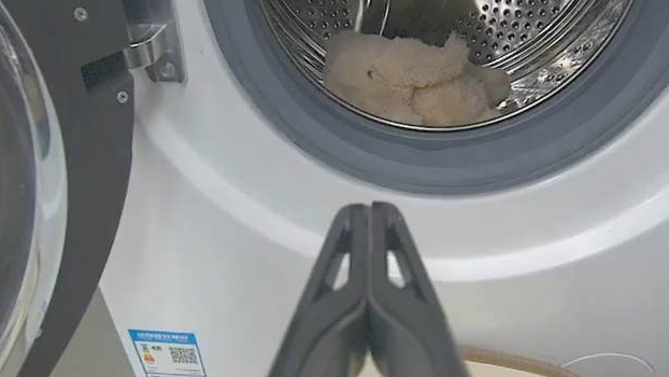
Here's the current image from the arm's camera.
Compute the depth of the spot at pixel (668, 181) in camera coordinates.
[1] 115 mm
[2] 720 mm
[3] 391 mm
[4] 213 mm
[3]

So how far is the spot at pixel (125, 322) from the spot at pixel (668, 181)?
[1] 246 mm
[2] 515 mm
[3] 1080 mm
[2]

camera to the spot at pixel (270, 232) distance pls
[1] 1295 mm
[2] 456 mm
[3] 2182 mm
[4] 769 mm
[2]

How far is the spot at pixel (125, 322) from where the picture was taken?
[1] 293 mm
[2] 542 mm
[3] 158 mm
[2]

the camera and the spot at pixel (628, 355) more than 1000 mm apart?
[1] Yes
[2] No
[2]

